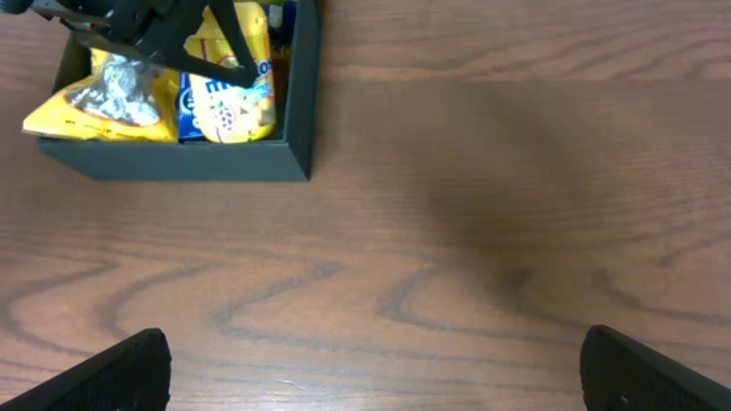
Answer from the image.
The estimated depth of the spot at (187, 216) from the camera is 37.6 centimeters.
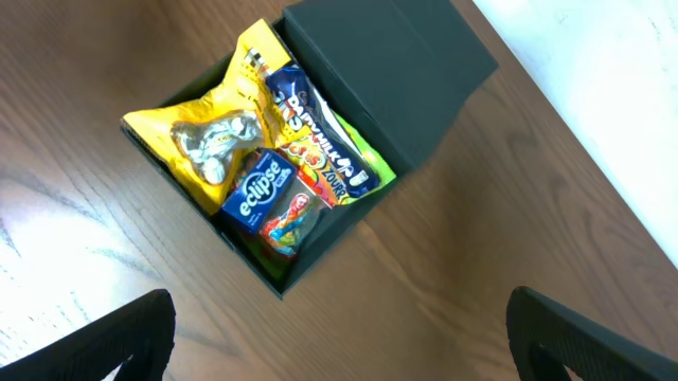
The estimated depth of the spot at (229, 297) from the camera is 36.4 centimeters.
